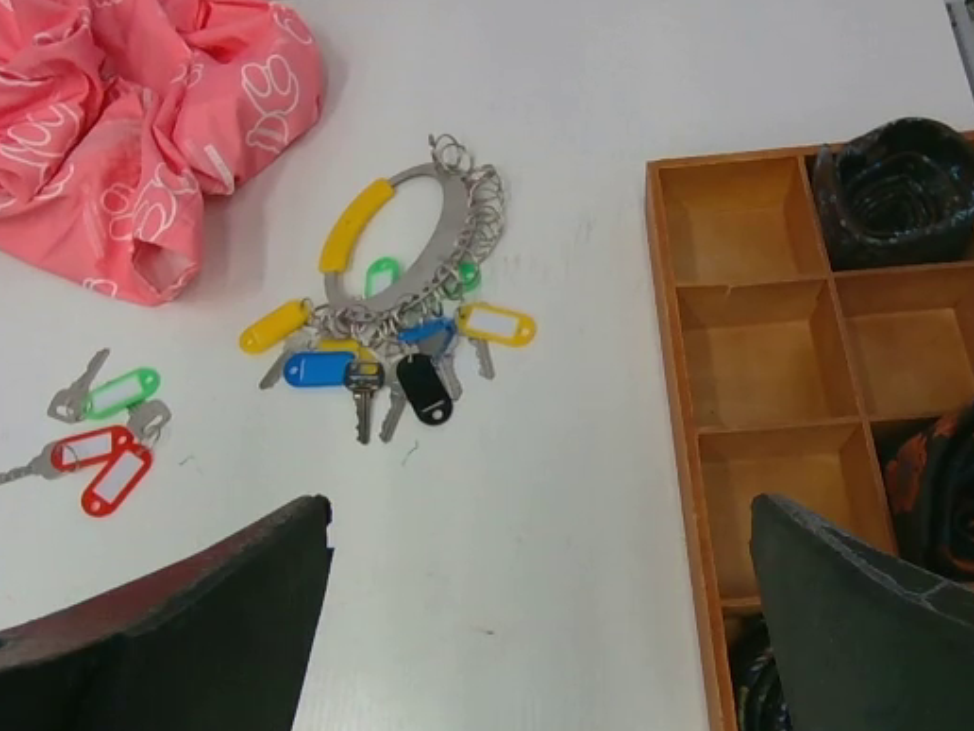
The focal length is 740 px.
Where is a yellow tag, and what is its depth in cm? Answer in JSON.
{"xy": [480, 320], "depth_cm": 44.9}
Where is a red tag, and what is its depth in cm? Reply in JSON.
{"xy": [127, 465], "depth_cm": 43.1}
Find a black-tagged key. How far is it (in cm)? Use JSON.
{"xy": [429, 399], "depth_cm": 43.0}
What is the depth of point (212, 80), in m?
0.47
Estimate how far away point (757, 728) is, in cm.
30.9
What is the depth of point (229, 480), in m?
0.42
